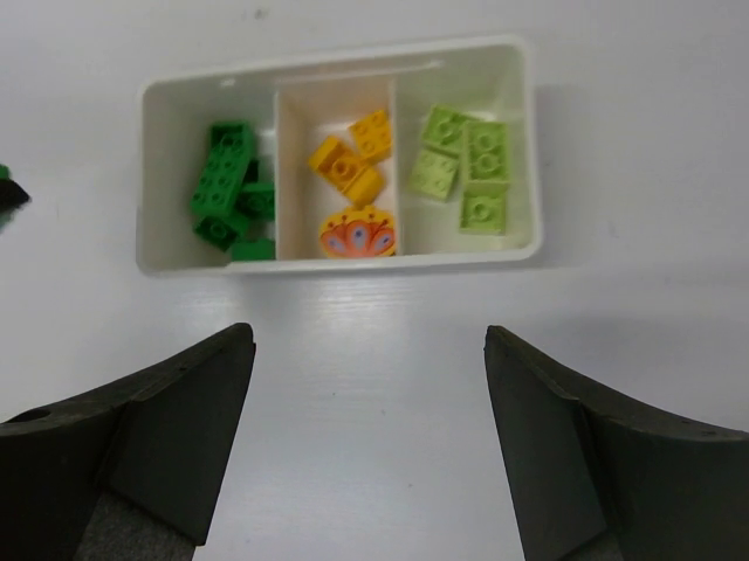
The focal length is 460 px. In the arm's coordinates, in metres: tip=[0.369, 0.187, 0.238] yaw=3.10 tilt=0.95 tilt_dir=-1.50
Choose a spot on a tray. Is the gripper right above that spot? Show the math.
Tray: at (341, 267)
Going straight down, the gripper lands at: (424, 319)
Gap right in the image ≈ -0.044 m
Gap up in the image ≈ 0.035 m
Image right, in the arm's axes = (cos(yaw), sin(yaw)) = (cos(3.10), sin(3.10)) = (-0.999, 0.042)
Image up, in the arm's axes = (-sin(yaw), cos(yaw)) = (-0.042, -0.999)
Move = gap right × image right + gap up × image up = -0.044 × (-0.999, 0.042) + 0.035 × (-0.042, -0.999) = (0.042, -0.037) m
New position = tip + move = (0.369, 0.187) + (0.042, -0.037) = (0.411, 0.150) m
Length of the move = √(0.042² + (-0.037)²) = 0.056 m
Lined up (within 0.02 m)? 0.056 ≥ 0.02, so no
